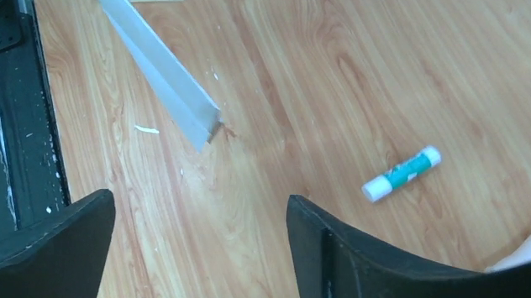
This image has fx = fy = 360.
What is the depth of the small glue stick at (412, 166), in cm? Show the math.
True size ≈ 8.6 cm
Opposite edges: (366, 195), (438, 151)
Size in pixels = √((438 - 366)² + (195 - 151)²) = 84 px
Depth = focal length · true size / size in pixels = 360 · 8.6 / 84 = 36.9 cm
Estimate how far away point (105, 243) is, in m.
0.138
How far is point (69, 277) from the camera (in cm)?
10.4
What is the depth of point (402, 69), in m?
0.410
